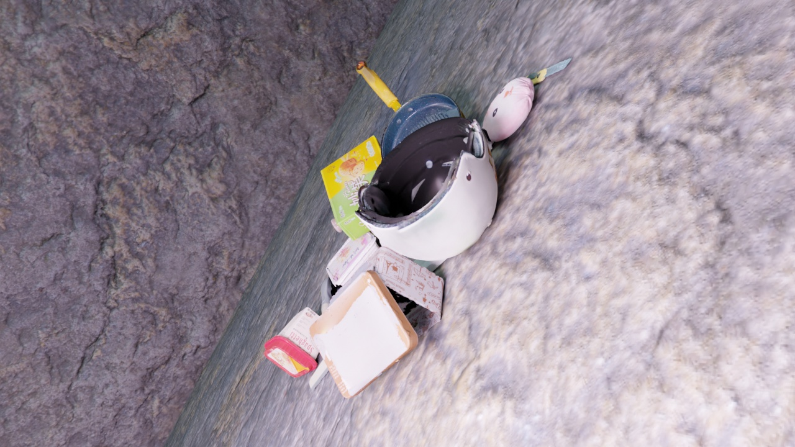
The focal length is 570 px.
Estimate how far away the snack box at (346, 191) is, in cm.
128.5
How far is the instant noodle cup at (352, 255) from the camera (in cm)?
128.3
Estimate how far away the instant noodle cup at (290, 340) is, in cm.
130.6
